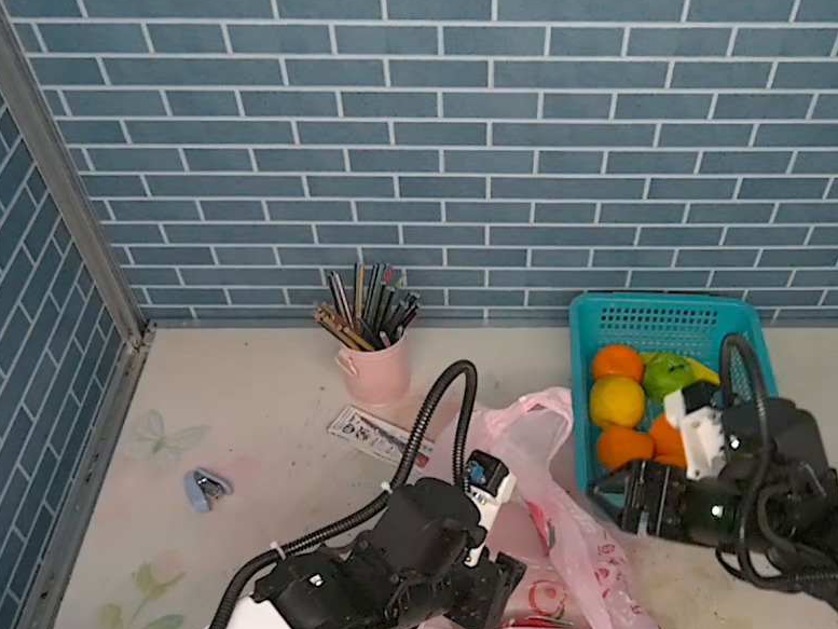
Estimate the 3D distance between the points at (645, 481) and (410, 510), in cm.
22.7
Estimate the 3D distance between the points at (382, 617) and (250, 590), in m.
0.094
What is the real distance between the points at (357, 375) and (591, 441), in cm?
32.8
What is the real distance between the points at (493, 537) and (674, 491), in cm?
35.5
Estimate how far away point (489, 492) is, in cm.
67.4
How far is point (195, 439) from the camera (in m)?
1.125
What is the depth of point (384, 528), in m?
0.582
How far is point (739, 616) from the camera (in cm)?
93.3
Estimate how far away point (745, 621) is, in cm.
93.0
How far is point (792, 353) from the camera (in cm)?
122.1
